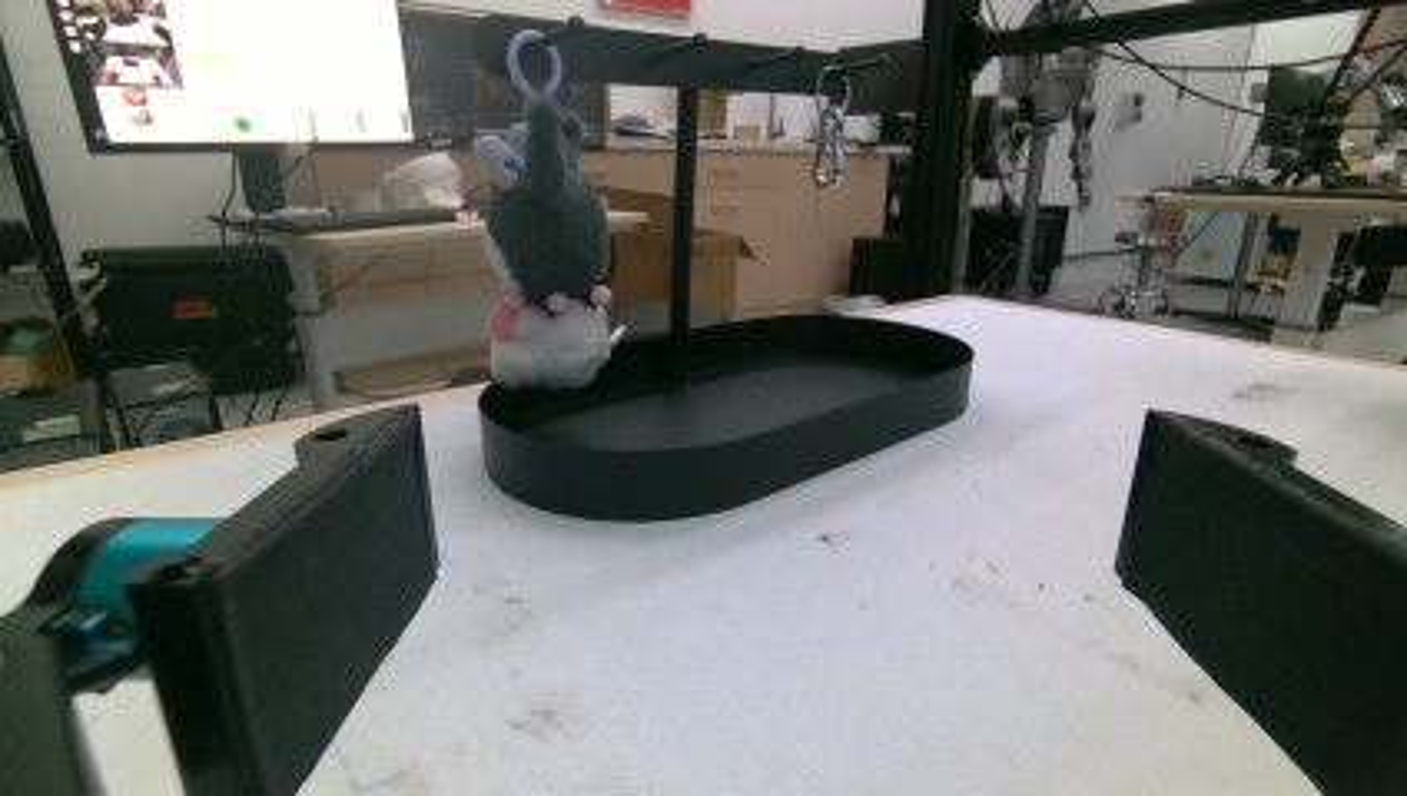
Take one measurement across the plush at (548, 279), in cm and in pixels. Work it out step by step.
Real size ≈ 12.6 cm
Edges: (535, 97), (556, 385)
Apparent size = √((556 - 535)² + (385 - 97)²) = 289 px
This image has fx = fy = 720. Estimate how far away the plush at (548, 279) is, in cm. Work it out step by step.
Depth = focal length × real size / apparent size = 720 × 12.6 / 289 = 31.4 cm
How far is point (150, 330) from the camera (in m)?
2.233
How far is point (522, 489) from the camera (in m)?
0.287
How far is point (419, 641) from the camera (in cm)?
20.5
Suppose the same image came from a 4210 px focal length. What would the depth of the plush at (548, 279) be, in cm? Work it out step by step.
Depth = focal length × real size / apparent size = 4210 × 12.6 / 289 = 183.6 cm
